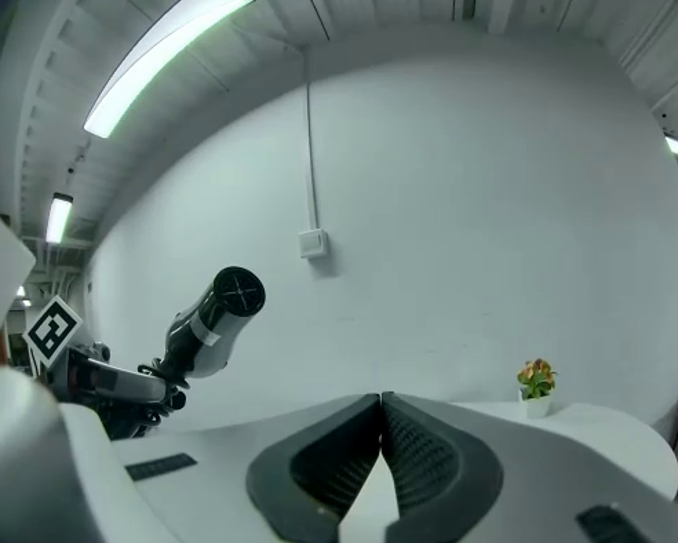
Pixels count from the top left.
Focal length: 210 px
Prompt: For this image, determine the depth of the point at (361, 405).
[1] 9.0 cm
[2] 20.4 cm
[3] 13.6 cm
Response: [1] 9.0 cm

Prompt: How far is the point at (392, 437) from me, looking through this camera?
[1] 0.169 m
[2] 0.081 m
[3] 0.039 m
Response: [2] 0.081 m

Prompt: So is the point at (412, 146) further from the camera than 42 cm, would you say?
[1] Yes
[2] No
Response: [1] Yes

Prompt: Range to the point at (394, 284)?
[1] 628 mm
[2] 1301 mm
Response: [1] 628 mm

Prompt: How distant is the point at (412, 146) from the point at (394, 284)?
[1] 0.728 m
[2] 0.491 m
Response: [2] 0.491 m

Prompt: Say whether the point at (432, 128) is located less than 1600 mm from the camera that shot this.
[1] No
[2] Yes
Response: [2] Yes

